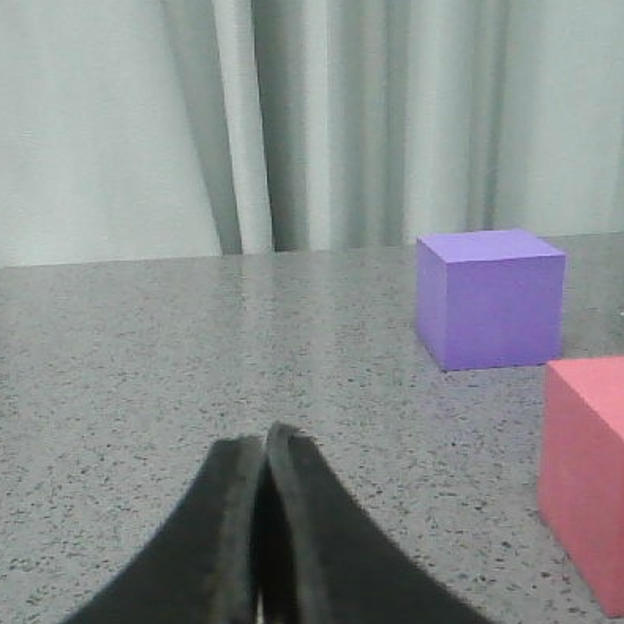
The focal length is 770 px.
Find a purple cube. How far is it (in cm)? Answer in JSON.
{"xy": [488, 285], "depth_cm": 39.2}
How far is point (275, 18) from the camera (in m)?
0.621
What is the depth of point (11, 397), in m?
0.409
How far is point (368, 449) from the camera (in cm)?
33.3
